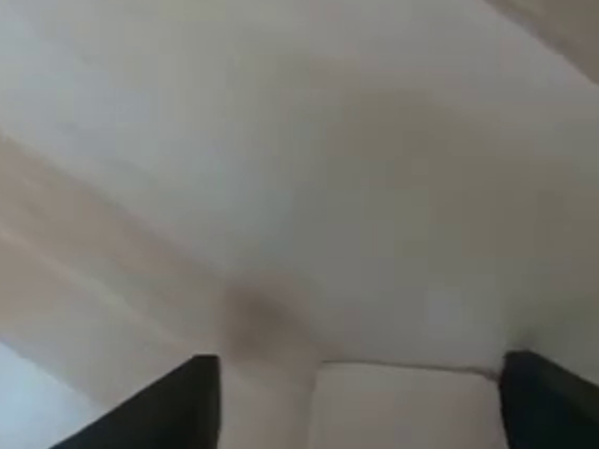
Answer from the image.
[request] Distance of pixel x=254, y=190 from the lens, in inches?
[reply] Around 4.0 inches
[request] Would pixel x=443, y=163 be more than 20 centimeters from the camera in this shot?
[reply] No
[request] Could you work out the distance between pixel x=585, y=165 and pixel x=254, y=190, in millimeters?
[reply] Around 46 millimeters
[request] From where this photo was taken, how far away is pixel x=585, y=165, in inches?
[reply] Around 3.7 inches
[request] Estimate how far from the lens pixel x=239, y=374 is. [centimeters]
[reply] Around 11.5 centimeters
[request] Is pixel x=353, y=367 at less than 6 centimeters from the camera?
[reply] No
